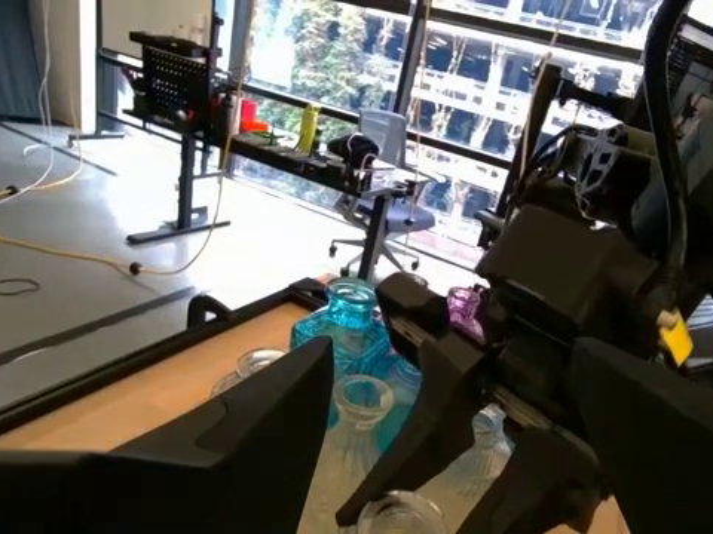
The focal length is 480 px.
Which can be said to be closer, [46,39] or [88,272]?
[88,272]

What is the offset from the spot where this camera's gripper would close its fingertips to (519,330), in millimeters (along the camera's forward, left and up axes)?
(93, -49, -7)

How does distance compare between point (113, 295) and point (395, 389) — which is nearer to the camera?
point (395, 389)

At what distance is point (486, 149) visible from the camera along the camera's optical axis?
3.254 m

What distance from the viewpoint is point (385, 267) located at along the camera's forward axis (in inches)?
117.84

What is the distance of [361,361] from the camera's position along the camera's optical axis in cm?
37.7

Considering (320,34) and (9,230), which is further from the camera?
(320,34)

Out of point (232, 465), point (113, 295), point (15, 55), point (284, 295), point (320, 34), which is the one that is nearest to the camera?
point (232, 465)

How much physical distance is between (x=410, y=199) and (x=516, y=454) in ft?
8.284

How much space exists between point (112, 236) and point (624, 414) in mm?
3281

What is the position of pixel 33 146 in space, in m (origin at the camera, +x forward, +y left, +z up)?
(4.122, 2.571, 0.969)

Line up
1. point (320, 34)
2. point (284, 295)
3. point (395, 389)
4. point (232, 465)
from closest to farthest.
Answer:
point (232, 465) → point (395, 389) → point (284, 295) → point (320, 34)

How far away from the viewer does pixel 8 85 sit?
421.8 centimetres

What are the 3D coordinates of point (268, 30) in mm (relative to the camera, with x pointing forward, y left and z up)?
(3729, 658, 1794)

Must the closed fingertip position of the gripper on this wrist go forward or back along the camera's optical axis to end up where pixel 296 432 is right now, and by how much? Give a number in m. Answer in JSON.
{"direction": "back", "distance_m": 0.026}

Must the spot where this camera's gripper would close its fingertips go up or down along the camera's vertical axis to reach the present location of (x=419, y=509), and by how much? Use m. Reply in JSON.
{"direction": "down", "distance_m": 0.082}

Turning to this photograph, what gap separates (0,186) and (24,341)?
182.3 centimetres

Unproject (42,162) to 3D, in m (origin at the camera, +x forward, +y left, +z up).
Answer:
(3.868, 2.350, 0.788)

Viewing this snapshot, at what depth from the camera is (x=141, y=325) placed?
7.419ft

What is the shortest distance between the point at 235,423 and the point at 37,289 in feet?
8.915

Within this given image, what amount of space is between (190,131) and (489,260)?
2.498m

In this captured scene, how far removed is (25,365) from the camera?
1.903 metres

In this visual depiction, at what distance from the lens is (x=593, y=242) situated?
6.22 inches

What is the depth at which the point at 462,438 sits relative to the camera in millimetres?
220

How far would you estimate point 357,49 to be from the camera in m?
3.468

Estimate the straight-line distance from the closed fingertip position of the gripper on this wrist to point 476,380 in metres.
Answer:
0.109

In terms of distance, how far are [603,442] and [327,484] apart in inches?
12.29
